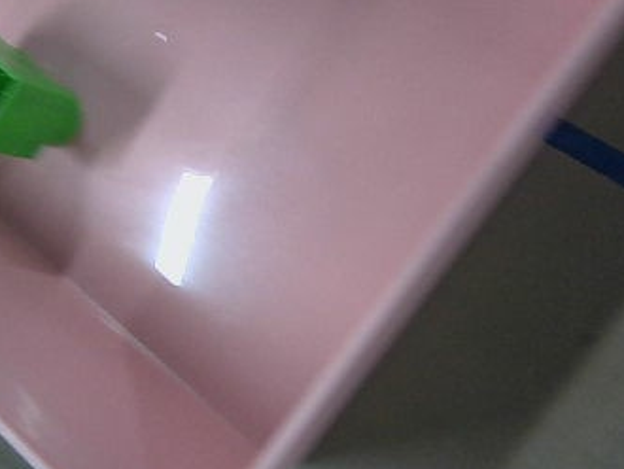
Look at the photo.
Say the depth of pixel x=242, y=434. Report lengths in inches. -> 13.5
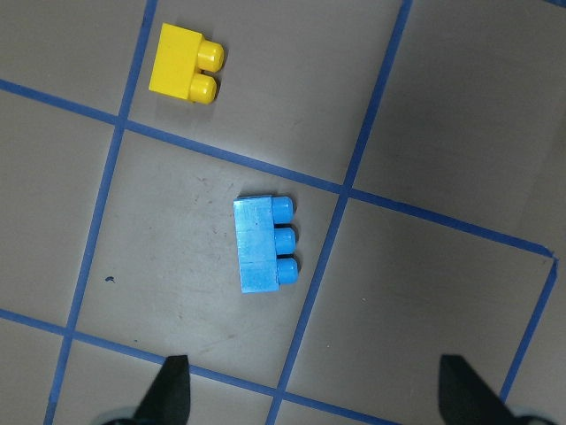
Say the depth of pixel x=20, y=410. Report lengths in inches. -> 18.2
